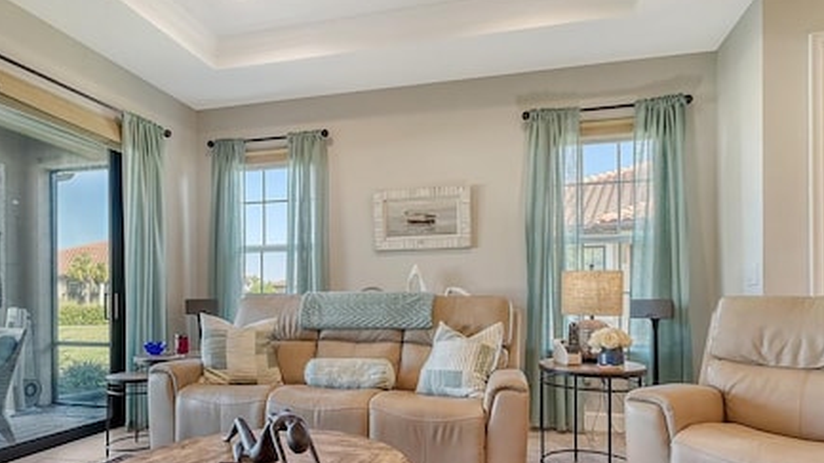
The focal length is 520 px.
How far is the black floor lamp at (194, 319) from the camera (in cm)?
404.3
